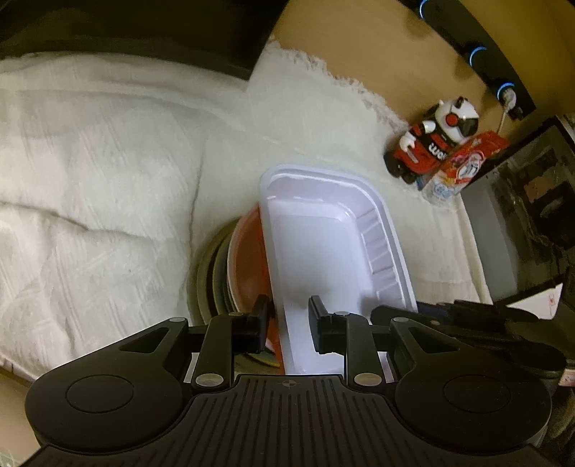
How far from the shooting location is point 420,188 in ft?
1.921

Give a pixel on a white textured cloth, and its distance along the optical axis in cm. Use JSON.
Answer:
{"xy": [107, 161], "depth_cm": 25.4}

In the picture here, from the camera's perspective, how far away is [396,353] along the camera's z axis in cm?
7.4

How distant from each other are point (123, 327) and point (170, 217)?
132 mm

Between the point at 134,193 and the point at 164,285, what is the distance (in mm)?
110

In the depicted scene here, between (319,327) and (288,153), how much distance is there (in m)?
0.370

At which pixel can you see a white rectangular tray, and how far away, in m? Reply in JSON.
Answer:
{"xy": [323, 244], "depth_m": 0.198}

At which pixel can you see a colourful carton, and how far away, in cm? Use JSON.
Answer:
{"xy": [463, 165], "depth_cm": 47.7}

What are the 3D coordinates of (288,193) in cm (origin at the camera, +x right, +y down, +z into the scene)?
(0.1, -3.0, 19.2)

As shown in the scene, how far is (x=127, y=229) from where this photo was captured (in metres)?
0.262

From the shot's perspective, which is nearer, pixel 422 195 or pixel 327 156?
pixel 327 156

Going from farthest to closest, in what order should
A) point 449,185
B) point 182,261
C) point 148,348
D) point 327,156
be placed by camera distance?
point 449,185
point 327,156
point 182,261
point 148,348

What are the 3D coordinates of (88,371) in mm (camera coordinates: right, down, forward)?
(-55, 37, 52)

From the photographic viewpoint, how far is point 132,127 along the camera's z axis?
0.272m

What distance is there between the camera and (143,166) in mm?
274

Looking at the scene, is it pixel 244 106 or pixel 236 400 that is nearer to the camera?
pixel 236 400

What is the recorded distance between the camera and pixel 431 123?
0.443 meters

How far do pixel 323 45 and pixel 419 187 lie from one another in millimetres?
391

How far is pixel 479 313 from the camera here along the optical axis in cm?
16.8

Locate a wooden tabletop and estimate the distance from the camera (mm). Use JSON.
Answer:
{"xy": [377, 47], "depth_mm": 392}

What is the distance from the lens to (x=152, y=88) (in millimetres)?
298
